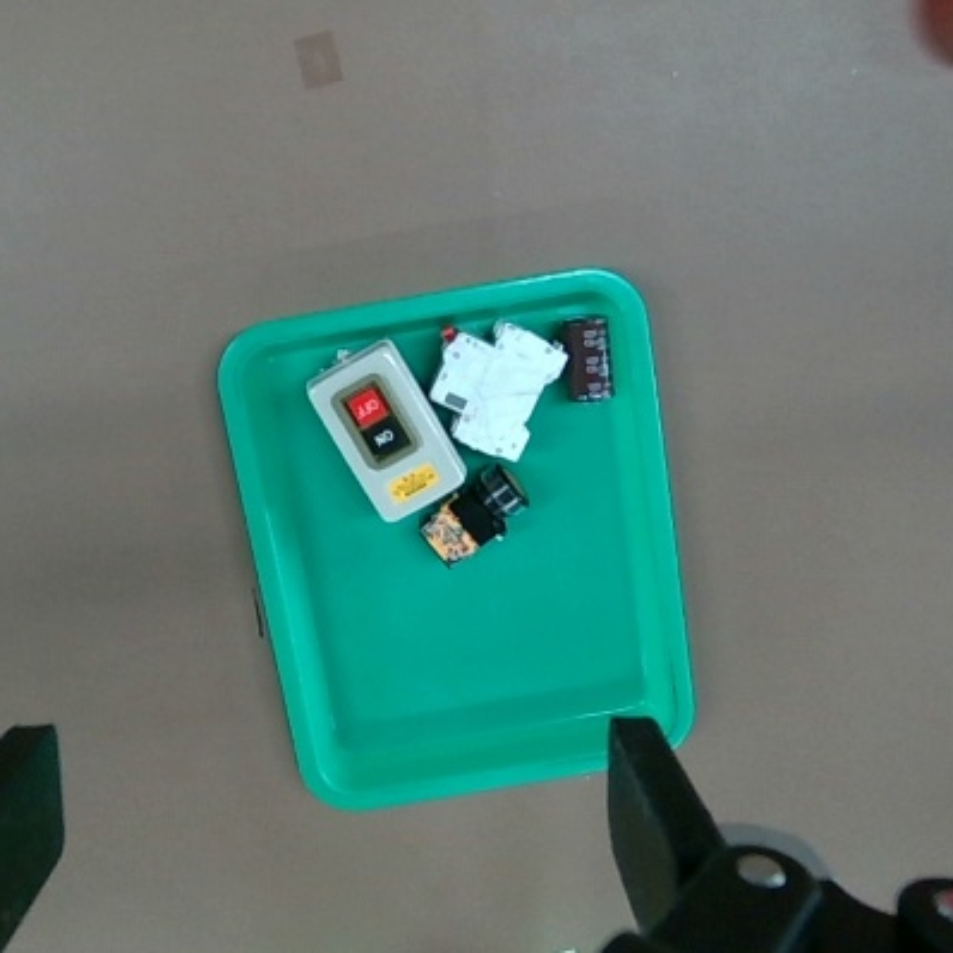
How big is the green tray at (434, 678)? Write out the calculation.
Real size: about 33.2 cm
Edge pixels: (423, 294), (506, 783)
Size in pixels = sqrt((506 - 423)^2 + (783 - 294)^2) = 496 px
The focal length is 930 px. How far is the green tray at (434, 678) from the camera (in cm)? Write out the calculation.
Distance = focal length * real size / size in pixels = 930 * 33.2 / 496 = 62.3 cm
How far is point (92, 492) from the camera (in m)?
0.606
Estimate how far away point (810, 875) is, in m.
0.104
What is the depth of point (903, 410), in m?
0.604
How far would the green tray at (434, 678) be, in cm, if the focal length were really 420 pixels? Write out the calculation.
Distance = focal length * real size / size in pixels = 420 * 33.2 / 496 = 28.1 cm
